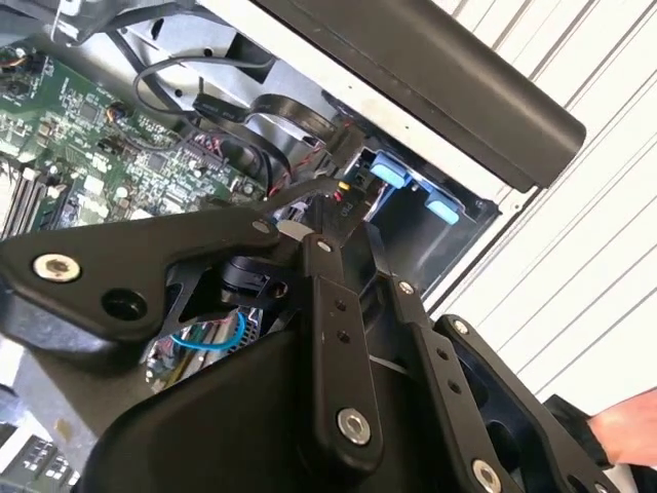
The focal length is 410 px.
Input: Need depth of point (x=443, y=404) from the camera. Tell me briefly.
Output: The distance from the camera to point (x=443, y=404) is 7.8 cm.
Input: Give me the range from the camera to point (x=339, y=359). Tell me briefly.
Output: From the lens, point (x=339, y=359) is about 7.8 cm away.
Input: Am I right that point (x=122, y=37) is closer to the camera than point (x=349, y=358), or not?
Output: No
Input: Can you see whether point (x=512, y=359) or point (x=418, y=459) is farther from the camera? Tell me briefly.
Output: Of point (x=512, y=359) and point (x=418, y=459), the more remote from the camera is point (x=512, y=359).
